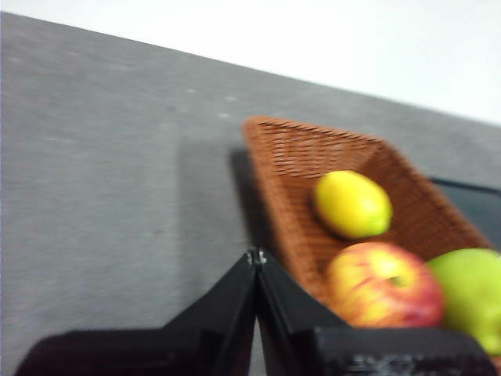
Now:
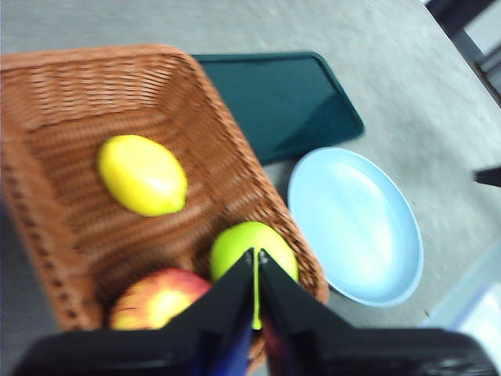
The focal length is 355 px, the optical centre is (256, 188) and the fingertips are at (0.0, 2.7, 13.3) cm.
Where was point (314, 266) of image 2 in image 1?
out of view
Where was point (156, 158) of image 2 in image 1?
[365, 188]
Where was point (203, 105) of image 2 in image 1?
[400, 177]
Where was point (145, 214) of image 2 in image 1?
[351, 234]
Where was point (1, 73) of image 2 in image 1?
[263, 124]
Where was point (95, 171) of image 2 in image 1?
[310, 208]
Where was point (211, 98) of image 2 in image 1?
[408, 169]
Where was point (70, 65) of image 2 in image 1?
[304, 131]
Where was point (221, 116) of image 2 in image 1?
[416, 180]
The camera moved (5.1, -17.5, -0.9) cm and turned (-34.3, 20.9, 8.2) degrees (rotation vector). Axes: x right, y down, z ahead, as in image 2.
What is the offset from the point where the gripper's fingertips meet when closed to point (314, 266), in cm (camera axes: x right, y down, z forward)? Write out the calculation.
Match in image 1: out of view, so can't triangulate
Depth by eye ≈ 31.8 cm
Right of the camera = (x − centre x) × depth / focal length = (314 − 256) × 31.8 / 355 = 5.2 cm
Down from the camera = (y − centre y) × depth / focal length = (266 − 188) × 31.8 / 355 = 7.0 cm
Offset = (right, down, depth) − fingertips = (5.2, 7.0, 31.8) − (0.0, 2.7, 13.3) = (5.2, 4.3, 18.5) cm
Between the fingers? no
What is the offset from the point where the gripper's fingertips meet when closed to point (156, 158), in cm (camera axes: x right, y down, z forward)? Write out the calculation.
Match in image 1: (365, 188)
Lens distortion: small
Without the rotation = (365, 188) rotated by (34.3, -20.9, -8.2) degrees = (218, -60)
Shift in y = -60 − 158 = -218 px
Pixels from centre = -60 − 188 = -248 px
Depth = (focal length × move down − pixels from centre × move ahead) / shift = (355 × (-17.5) − (-248) × (-0.9)) / (-218) = (-6212.5 − 223.2) / (-218) = -6435.7 / (-218) = 29.5 cm
Right of the camera = (x − centre x) × depth / focal length = (156 − 256) × 29.5 / 355 = -8.3 cm
Down from the camera = (y − centre y) × depth / focal length = (158 − 188) × 29.5 / 355 = -2.5 cm
Offset = (right, down, depth) − fingertips = (-8.3, -2.5, 29.5) − (0.0, 2.7, 13.3) = (-8.3, -5.2, 16.2) cm
Between the fingers? no
